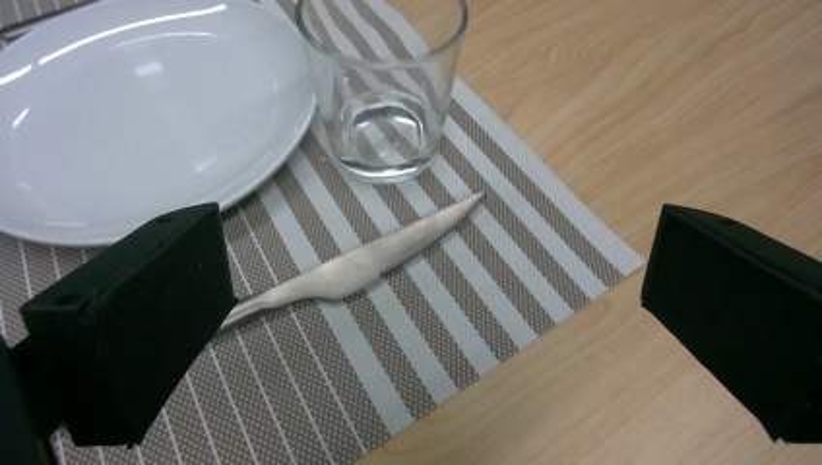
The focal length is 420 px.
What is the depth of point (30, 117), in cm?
24.8
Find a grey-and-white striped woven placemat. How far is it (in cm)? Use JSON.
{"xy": [456, 320], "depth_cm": 19.7}
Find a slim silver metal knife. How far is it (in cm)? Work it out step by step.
Location: (359, 260)
Endpoints: (348, 253), (364, 288)
Apparent size = sqrt((364 - 348)**2 + (288 - 253)**2) = 38 px
True size ~ 1.9 cm
Distance from the camera = focal length * true size / apparent size = 420 * 1.9 / 38 = 21.0 cm
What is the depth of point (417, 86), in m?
0.175
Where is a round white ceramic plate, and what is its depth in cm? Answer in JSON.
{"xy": [125, 107], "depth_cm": 25.7}
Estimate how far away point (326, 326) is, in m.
0.193
